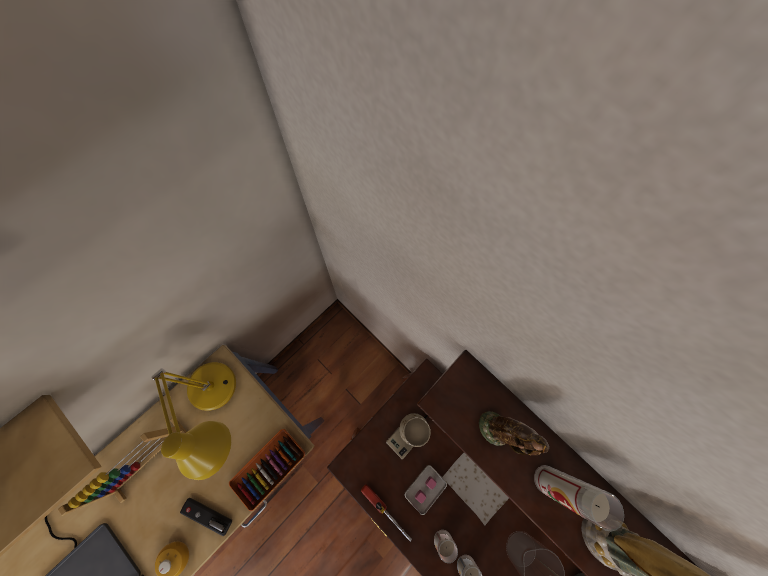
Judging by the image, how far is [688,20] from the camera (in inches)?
6.51

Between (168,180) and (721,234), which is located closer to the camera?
(721,234)

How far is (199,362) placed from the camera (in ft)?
3.963

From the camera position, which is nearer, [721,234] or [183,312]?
[721,234]

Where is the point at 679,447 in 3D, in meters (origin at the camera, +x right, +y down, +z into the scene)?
(0.412, 0.222, 0.440)

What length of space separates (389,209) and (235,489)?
1.087 meters

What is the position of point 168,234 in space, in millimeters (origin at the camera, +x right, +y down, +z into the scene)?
(-458, -114, 671)

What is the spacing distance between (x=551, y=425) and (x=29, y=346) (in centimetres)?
112.3

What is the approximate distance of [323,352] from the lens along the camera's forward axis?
1976 mm

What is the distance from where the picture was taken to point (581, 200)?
0.929ft

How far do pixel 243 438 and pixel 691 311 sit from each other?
1252mm

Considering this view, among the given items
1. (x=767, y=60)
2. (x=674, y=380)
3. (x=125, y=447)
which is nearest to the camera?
(x=767, y=60)

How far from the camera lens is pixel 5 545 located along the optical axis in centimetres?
63.9

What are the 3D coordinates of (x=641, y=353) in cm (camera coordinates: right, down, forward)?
(29.7, 7.6, 36.4)

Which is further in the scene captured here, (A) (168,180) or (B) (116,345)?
(B) (116,345)

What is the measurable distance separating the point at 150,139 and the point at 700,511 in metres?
1.091

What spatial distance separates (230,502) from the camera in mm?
1062

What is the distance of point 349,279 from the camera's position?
1307mm

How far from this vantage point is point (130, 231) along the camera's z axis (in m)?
0.599

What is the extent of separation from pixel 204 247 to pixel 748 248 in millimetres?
898

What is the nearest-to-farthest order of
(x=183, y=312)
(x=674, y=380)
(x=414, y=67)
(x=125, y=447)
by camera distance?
(x=414, y=67) < (x=674, y=380) < (x=183, y=312) < (x=125, y=447)

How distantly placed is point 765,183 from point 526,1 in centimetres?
18.6

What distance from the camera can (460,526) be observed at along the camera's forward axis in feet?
3.442
